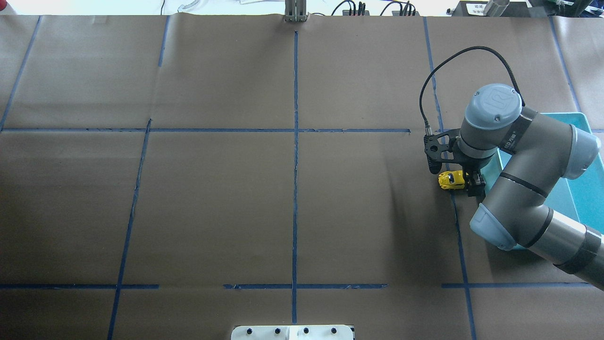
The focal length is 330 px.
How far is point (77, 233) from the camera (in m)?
0.791
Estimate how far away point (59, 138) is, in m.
0.888
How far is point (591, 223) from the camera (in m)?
0.787
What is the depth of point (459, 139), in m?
0.640
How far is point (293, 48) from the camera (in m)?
0.992
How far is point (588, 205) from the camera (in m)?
0.796
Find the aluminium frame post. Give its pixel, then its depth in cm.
(295, 10), 99.3 cm
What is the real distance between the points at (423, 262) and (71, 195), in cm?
88.1
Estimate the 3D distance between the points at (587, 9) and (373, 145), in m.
0.960
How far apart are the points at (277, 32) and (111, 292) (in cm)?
83.2
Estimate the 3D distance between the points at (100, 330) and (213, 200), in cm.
36.3
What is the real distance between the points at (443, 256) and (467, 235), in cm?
8.0
